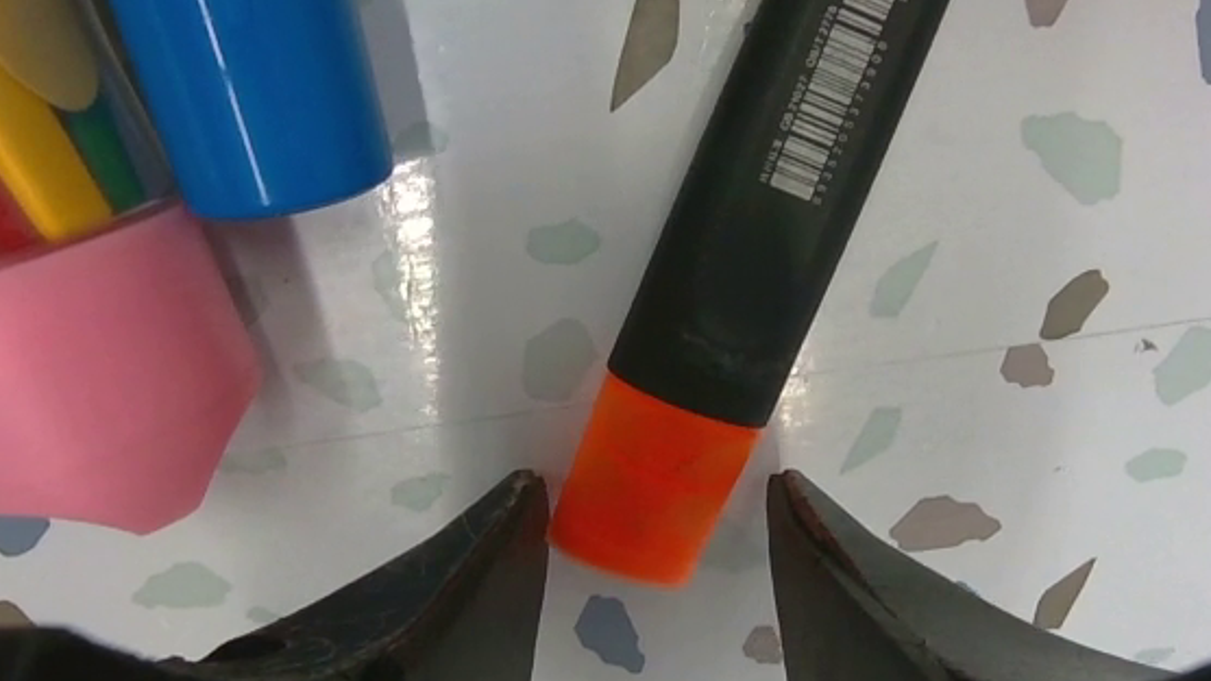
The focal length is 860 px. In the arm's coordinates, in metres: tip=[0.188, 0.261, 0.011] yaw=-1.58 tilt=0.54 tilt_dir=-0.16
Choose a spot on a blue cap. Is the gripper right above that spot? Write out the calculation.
Blue cap: pixel (240, 27)
Spot straight below the gripper: (653, 490)
Offset right in the image ≈ -0.051 m
Offset up in the image ≈ 0.074 m
Image right, in the arm's axes = (cos(yaw), sin(yaw)) = (cos(-1.58), sin(-1.58)) = (-0.009, -1.000)
Image up, in the arm's axes = (-sin(yaw), cos(yaw)) = (1.000, -0.009)
Move = offset right × image right + offset up × image up = -0.051 × (-0.009, -1.000) + 0.074 × (1.000, -0.009) = (0.074, 0.050) m
Goal = tip + move = (0.188, 0.261) + (0.074, 0.050) = (0.262, 0.311) m
Length of the move = √(0.074² + 0.050²) = 0.089 m
Lined up (within 0.02 m)? 0.089 ≥ 0.02, so no
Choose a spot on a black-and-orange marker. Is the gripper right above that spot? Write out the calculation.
Black-and-orange marker: pixel (822, 81)
Spot straight below the gripper: (653, 490)
Offset right in the image ≈ 0.022 m
Offset up in the image ≈ 0.067 m
Image right, in the arm's axes = (cos(yaw), sin(yaw)) = (cos(-1.58), sin(-1.58)) = (-0.009, -1.000)
Image up, in the arm's axes = (-sin(yaw), cos(yaw)) = (1.000, -0.009)
Move = offset right × image right + offset up × image up = 0.022 × (-0.009, -1.000) + 0.067 × (1.000, -0.009) = (0.067, -0.023) m
Goal = tip + move = (0.188, 0.261) + (0.067, -0.023) = (0.255, 0.238) m
Length of the move = √(0.067² + (-0.023)²) = 0.071 m
Lined up (within 0.02 m)? 0.071 ≥ 0.02, so no
